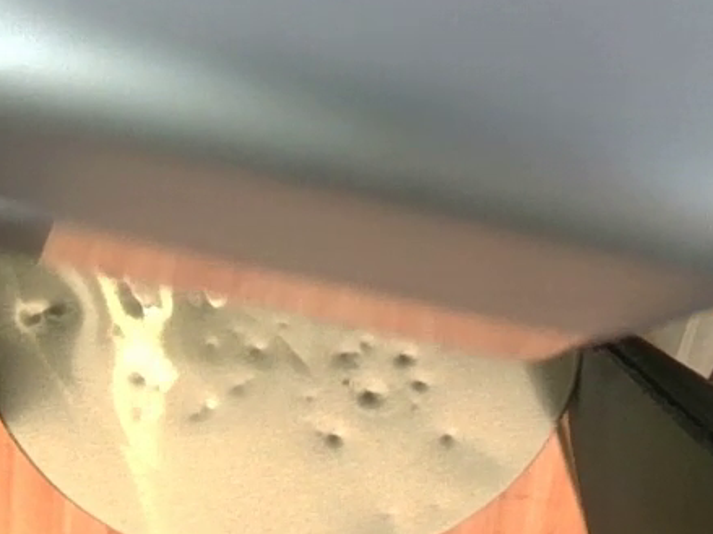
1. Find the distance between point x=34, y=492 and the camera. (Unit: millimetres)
The camera is 232 mm from point x=34, y=492.
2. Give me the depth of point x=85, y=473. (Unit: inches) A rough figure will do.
Close to 6 in.
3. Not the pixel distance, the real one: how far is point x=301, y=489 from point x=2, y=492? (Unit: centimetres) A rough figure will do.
Around 11 cm.
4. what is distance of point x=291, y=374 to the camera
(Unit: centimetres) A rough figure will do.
About 14 cm.
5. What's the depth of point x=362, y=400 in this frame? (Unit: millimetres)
Somewhere near 146 mm.
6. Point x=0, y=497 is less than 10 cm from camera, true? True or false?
false
